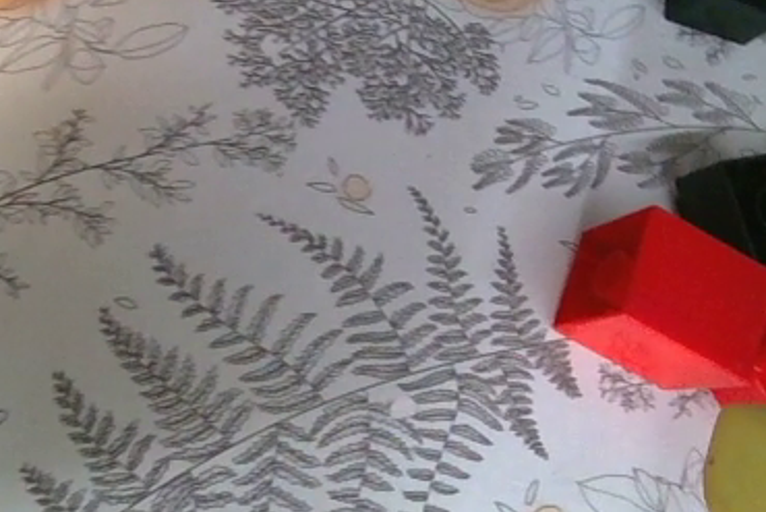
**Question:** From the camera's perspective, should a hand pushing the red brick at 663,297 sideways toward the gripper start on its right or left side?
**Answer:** right

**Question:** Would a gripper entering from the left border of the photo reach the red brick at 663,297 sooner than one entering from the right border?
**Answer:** no

